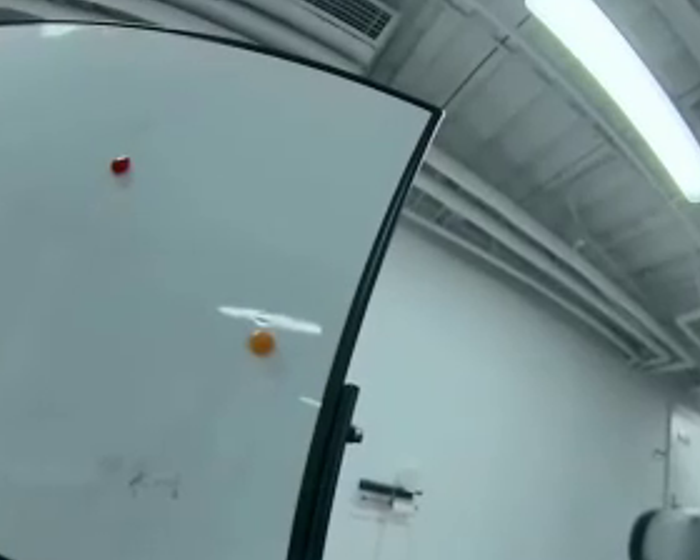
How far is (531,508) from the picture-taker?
1619mm

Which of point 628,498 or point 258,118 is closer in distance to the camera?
point 258,118

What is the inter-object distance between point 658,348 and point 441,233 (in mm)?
1848

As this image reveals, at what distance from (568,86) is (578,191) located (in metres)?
0.700

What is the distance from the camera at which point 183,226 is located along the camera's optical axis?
0.544 meters

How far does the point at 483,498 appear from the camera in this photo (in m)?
1.579

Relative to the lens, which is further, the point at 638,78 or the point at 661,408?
the point at 661,408

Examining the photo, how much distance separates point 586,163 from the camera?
1715 millimetres

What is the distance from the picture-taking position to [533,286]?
7.001ft

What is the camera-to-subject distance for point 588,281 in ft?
6.767

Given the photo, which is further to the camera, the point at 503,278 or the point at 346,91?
the point at 503,278

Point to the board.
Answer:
(73, 356)

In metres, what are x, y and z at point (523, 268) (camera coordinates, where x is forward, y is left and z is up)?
(2.201, -1.032, 0.114)

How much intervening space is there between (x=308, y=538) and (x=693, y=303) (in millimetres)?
2956

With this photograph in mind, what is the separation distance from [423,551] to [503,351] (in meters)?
1.196

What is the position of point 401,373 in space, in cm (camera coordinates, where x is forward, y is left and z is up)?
(175.9, -22.7, -43.3)

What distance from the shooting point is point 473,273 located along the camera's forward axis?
2.176 metres

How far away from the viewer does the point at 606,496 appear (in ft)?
5.908
